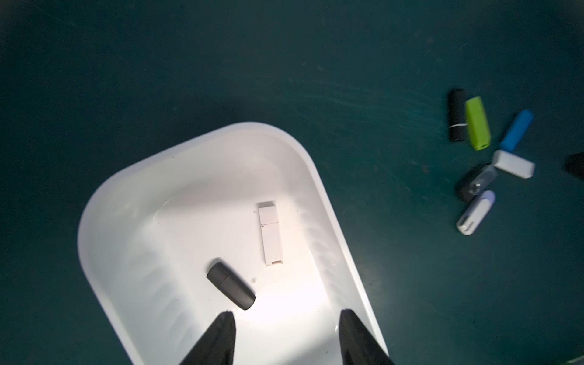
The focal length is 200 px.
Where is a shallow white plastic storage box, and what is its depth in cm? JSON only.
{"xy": [169, 217], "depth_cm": 18.8}
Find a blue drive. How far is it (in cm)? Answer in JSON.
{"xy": [524, 118], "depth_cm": 25.3}
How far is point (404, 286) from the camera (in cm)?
23.8
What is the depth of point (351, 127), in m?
0.218
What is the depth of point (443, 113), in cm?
23.6
